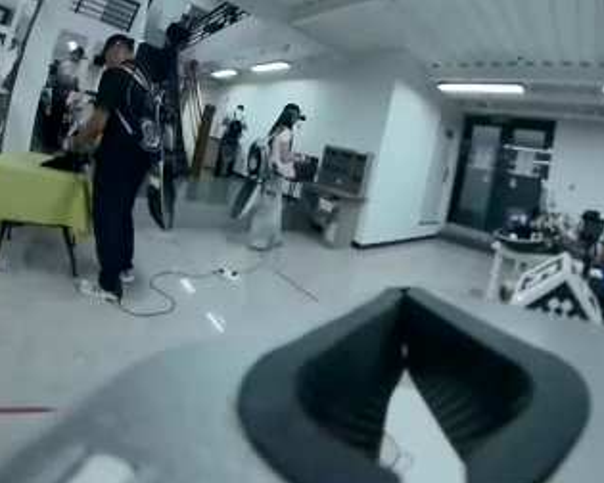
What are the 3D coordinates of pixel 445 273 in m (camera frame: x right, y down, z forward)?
(1.808, 0.492, 3.525)

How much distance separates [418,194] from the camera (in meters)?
4.378

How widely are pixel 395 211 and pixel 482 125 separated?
2.328 meters

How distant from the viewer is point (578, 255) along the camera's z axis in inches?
55.93

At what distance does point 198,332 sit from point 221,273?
85.7cm

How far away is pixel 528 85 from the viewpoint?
116.97 inches

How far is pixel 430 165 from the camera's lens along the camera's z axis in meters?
4.313

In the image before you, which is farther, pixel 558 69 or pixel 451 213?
pixel 451 213

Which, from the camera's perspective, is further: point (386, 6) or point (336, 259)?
point (336, 259)

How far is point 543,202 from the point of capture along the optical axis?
2681mm

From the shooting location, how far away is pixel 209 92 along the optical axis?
5.871 m

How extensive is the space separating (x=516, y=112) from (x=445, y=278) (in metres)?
3.075

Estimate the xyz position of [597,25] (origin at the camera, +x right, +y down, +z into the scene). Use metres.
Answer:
(2.737, -1.888, 1.246)

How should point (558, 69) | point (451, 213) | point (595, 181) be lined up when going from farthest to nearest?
point (451, 213) → point (595, 181) → point (558, 69)

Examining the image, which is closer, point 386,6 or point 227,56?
point 386,6

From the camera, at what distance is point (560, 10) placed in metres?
1.319

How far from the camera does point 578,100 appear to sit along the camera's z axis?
8.288 feet

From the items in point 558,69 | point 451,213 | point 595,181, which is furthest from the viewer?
point 451,213

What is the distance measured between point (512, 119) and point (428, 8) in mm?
2875

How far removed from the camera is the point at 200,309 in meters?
2.080

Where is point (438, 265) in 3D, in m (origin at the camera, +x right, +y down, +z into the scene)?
(1.825, 0.408, 3.774)

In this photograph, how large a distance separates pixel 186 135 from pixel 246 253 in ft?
11.900

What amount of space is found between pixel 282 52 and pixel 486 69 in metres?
3.601
